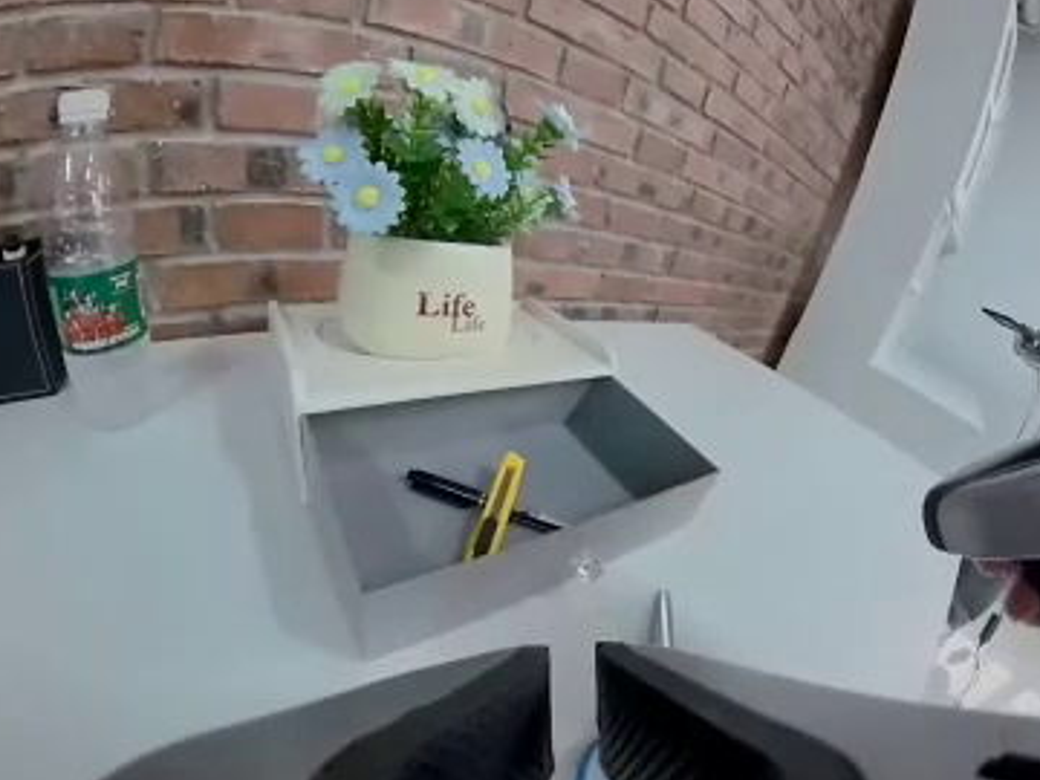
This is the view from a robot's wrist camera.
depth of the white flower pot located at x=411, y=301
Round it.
26 cm.
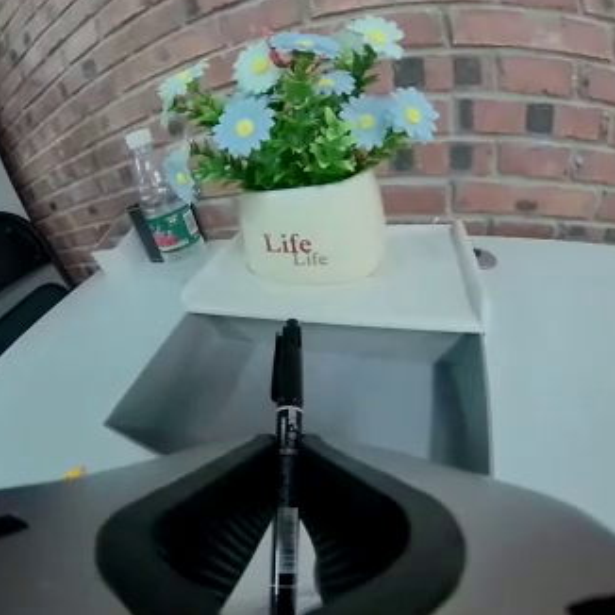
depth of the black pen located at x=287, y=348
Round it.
14 cm.
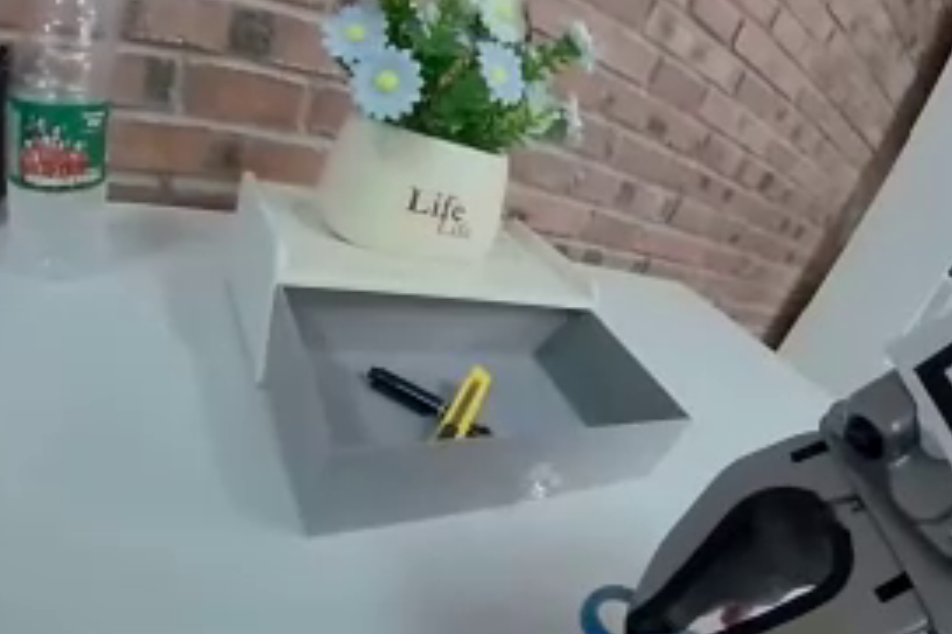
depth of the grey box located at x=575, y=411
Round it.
39 cm.
